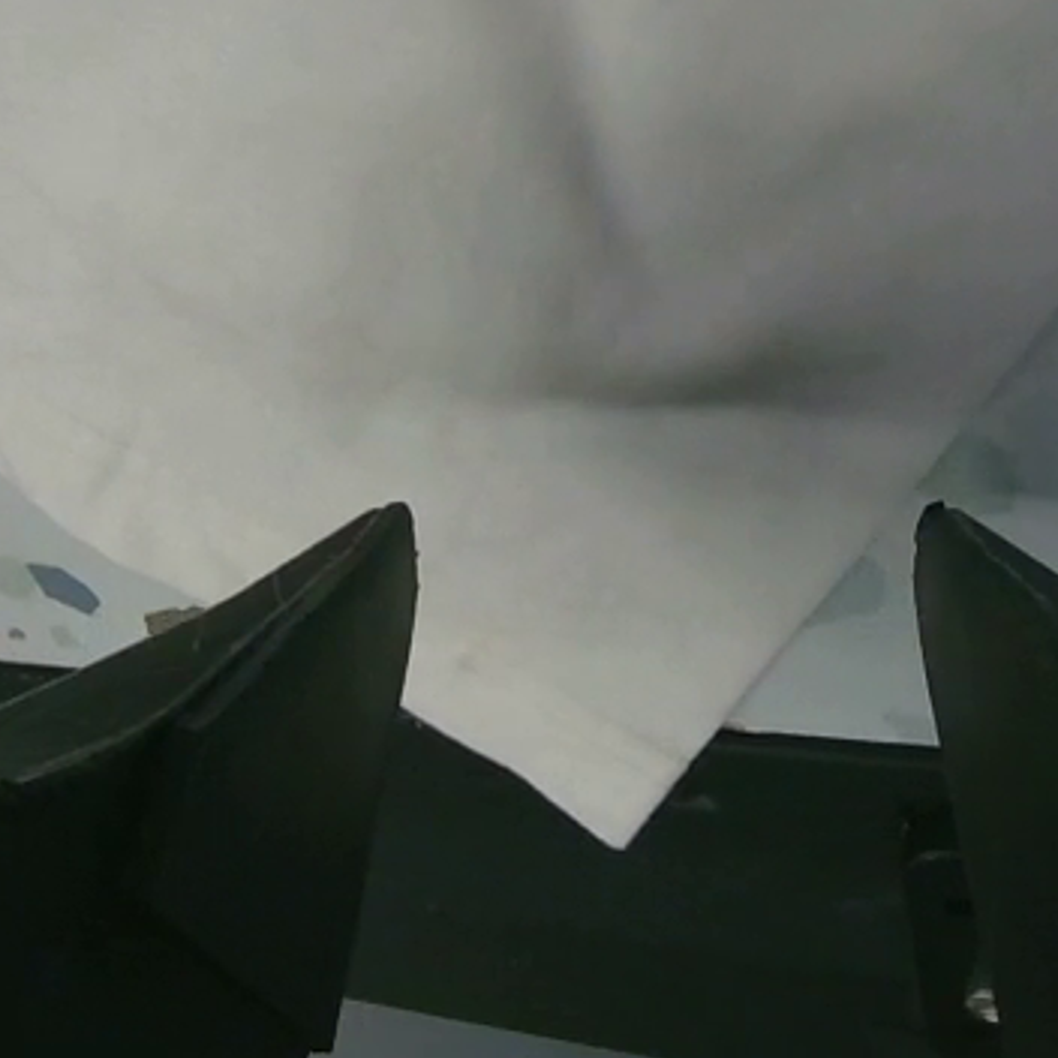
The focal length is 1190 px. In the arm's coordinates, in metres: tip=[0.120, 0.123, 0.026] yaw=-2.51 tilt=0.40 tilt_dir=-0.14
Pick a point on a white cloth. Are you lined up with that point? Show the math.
White cloth: at (545, 97)
Going straight down, the gripper lands at: (705, 437)
Gap right in the image ≈ -0.020 m
Gap up in the image ≈ 0.048 m
Image right, in the arm's axes = (cos(yaw), sin(yaw)) = (cos(-2.51), sin(-2.51)) = (-0.807, -0.590)
Image up, in the arm's axes = (-sin(yaw), cos(yaw)) = (0.590, -0.807)
Move = gap right · image right + gap up · image up = -0.020 · (-0.807, -0.590) + 0.048 · (0.590, -0.807) = (0.044, -0.027) m
New position = tip + move = (0.120, 0.123) + (0.044, -0.027) = (0.164, 0.096) m
Distance to move = √(0.044² + (-0.027)²) = 0.052 m
Lined up (within 0.02 m)? 0.052 ≥ 0.02, so no
